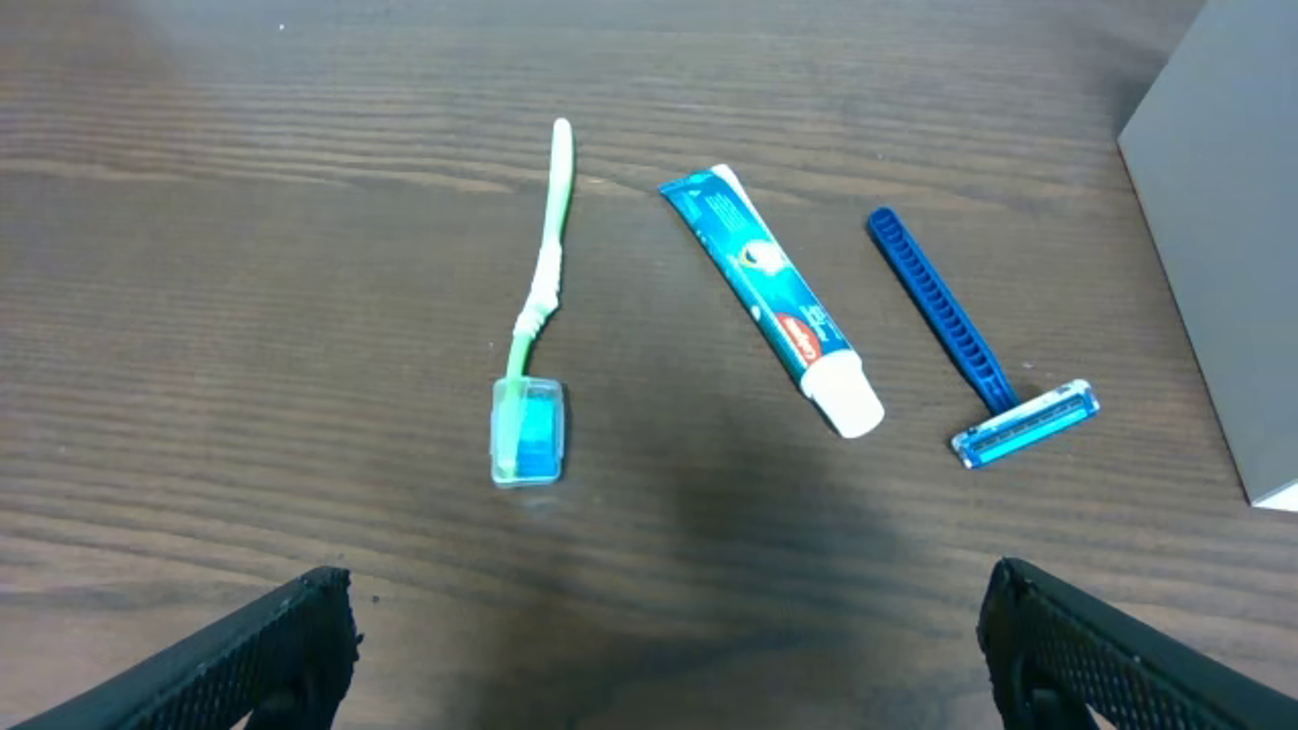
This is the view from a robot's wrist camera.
Would a ruler show the toothpaste tube as wider than 10 mm? Answer yes or no.

yes

How far back from the lens is the toothpaste tube?

Maybe 269 mm.

Give me the range from the camera to the blue razor.

214 mm or so.

